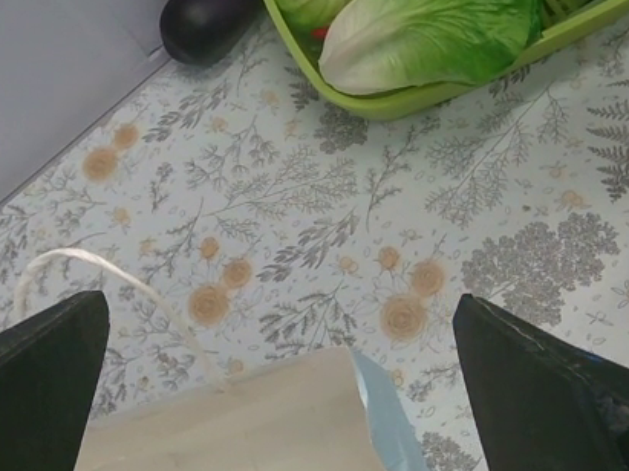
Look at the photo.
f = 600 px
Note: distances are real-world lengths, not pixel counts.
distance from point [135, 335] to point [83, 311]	46.6 cm.
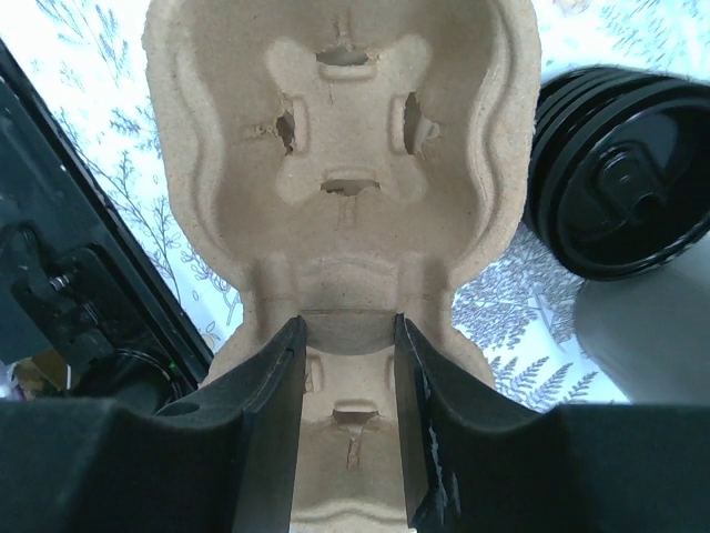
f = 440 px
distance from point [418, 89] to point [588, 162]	7.6 cm.
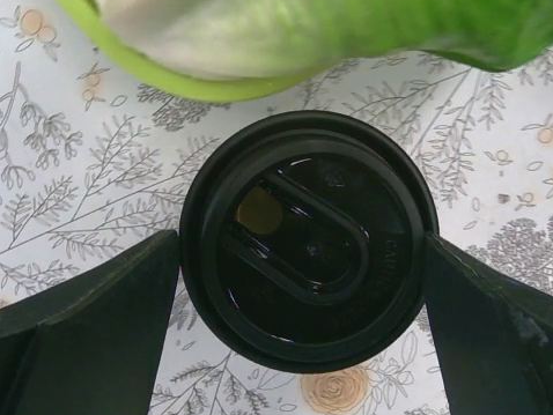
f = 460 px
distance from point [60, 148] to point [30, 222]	4.6 cm.
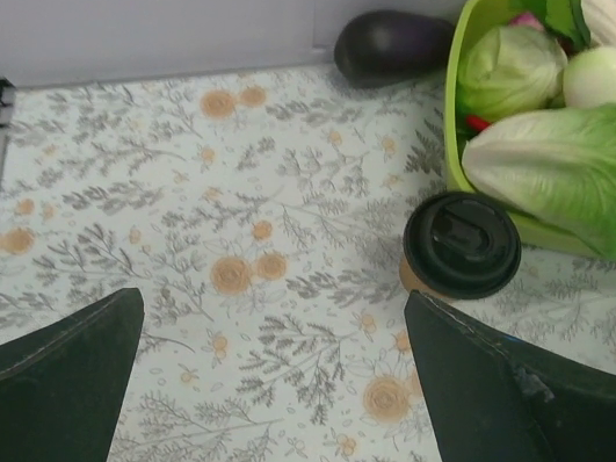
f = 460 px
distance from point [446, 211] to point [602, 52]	19.0 cm.
